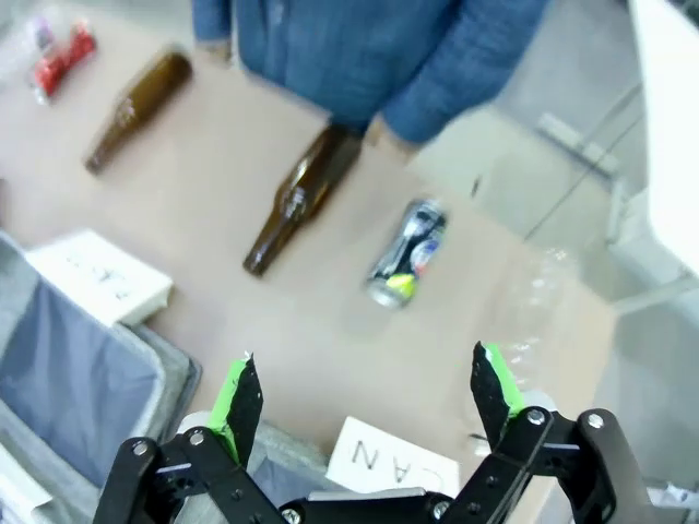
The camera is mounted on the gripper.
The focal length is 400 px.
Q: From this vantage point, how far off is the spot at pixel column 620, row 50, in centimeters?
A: 185.1 centimeters
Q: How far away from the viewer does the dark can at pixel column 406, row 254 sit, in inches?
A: 16.2 inches
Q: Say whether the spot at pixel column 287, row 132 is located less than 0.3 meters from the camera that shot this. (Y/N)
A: N
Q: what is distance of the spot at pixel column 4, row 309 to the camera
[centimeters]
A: 34.9 centimeters
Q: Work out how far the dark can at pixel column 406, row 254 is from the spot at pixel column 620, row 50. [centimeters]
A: 261.6 centimeters
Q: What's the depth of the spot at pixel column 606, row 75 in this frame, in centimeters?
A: 173.8 centimeters
